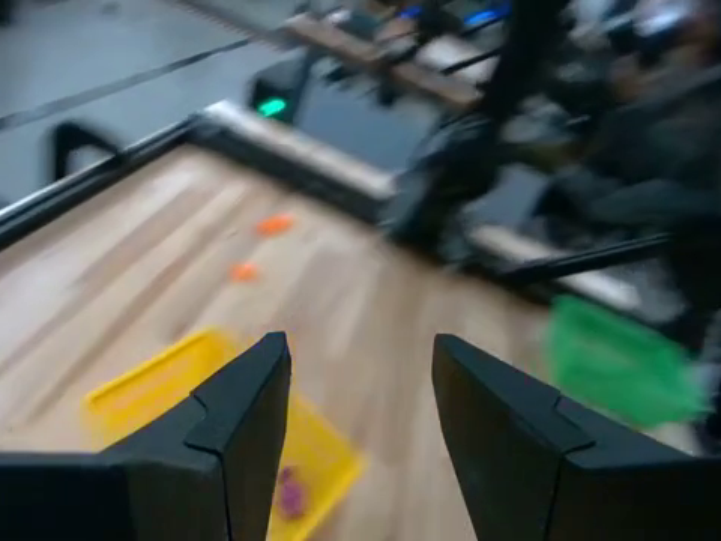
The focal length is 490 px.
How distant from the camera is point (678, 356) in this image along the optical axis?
60.0 cm

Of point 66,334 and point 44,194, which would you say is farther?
point 44,194

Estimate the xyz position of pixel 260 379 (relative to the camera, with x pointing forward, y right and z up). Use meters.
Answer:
(0.077, -0.016, -0.018)

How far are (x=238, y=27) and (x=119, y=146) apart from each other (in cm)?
437.8

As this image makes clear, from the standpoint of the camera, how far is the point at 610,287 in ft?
2.62

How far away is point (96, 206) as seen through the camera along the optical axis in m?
0.51

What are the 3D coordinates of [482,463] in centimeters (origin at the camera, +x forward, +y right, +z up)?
(8.3, 2.0, -3.2)

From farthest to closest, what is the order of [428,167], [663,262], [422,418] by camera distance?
[428,167] → [422,418] → [663,262]

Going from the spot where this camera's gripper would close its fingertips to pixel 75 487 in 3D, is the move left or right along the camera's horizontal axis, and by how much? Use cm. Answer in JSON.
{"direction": "left", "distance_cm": 2.2}

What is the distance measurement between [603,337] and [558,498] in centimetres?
63.1

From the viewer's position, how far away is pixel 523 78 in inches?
22.69

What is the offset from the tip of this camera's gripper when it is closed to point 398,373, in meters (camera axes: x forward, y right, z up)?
(0.378, 0.035, -0.082)

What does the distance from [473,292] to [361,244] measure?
162 millimetres

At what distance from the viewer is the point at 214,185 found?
2.043 feet

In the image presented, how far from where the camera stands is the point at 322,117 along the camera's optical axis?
64.69 inches

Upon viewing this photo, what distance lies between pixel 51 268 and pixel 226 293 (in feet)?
0.52

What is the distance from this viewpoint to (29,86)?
2.32 m

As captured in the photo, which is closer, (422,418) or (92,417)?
(92,417)

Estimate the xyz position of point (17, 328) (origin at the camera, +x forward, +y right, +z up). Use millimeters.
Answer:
(361, -271, -46)

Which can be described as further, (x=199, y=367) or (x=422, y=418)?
(x=422, y=418)

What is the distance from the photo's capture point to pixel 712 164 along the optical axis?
34.1 centimetres

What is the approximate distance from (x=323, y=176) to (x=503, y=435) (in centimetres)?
67.5

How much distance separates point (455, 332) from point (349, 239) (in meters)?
0.18

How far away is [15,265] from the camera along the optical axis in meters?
0.41

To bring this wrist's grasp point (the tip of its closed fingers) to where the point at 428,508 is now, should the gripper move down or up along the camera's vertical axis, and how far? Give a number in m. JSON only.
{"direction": "down", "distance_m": 0.167}

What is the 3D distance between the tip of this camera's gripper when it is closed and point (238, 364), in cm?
3.5

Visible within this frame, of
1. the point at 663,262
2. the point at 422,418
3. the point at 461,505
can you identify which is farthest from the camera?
the point at 422,418
